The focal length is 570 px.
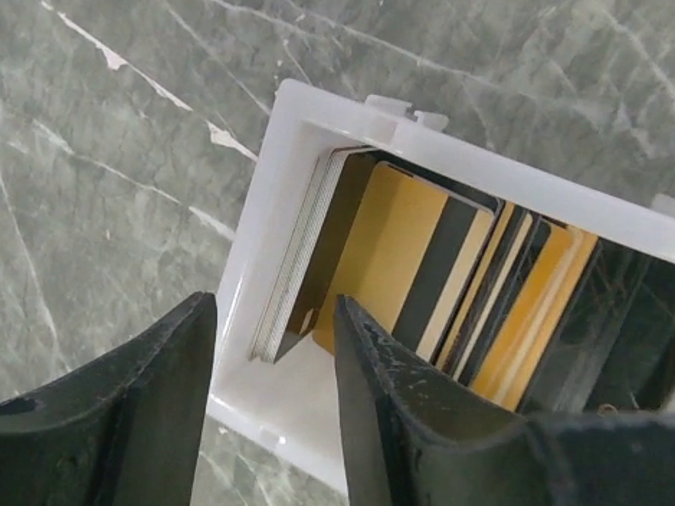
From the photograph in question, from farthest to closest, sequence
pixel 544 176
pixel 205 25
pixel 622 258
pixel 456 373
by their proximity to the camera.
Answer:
pixel 205 25 → pixel 456 373 → pixel 622 258 → pixel 544 176

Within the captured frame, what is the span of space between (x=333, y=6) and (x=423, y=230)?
103 mm

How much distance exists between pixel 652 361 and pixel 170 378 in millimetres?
183

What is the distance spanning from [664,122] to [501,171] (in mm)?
93

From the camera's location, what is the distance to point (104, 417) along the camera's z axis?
0.070 metres

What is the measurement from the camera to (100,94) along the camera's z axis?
0.929 ft

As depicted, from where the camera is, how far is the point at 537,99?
8.58 inches

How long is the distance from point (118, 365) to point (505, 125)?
18.0 cm

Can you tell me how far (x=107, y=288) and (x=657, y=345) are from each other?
0.262 metres

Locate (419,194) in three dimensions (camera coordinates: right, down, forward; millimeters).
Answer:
(31, -22, 218)

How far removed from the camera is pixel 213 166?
27.0cm

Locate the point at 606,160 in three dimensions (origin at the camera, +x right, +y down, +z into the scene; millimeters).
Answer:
(99, -34, 215)

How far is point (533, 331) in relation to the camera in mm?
216

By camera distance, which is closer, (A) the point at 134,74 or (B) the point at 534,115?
(B) the point at 534,115

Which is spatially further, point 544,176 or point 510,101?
point 510,101

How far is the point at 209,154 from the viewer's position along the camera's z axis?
0.269 metres

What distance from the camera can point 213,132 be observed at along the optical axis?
0.873ft

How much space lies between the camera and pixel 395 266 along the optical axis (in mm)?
228

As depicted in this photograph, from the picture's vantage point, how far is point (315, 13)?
9.41 inches

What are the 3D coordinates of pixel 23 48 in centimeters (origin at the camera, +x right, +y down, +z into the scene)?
(-17.2, -11.3, 29.4)

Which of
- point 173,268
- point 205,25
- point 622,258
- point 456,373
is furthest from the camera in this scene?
point 173,268

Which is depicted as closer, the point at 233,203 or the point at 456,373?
the point at 456,373

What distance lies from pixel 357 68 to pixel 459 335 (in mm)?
118
